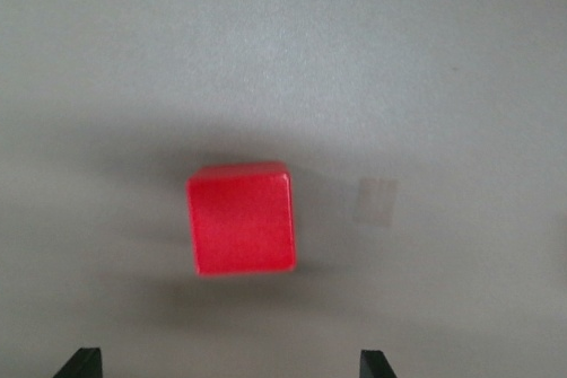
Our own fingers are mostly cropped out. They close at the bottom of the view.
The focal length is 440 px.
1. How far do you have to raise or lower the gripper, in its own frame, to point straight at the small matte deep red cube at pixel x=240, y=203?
up: 5.3 centimetres
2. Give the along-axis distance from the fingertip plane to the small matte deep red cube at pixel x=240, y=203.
5.6 centimetres
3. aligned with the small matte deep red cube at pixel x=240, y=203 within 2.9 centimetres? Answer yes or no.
no
